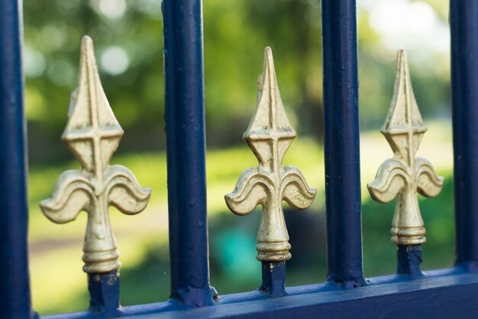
In this picture, how far from the camera is the fleur-de-lis ornament at pixel <95, 171>?
Approx. 61 centimetres.
In this picture, how far from the camera is the curled scroll leaf at pixel <68, 197>?
Approx. 60 centimetres.
In this picture, how far from the camera is the blue painted bar at pixel <104, 294>?
Approx. 62 centimetres.
In this picture, how far from the camera is the spot at pixel <281, 193>?
Approx. 66 centimetres.
In this picture, how far from the camera is the spot at pixel <411, 206>?
Approx. 72 centimetres.
In this picture, how far from the camera is the spot at pixel <1, 21>?
Approx. 59 centimetres.
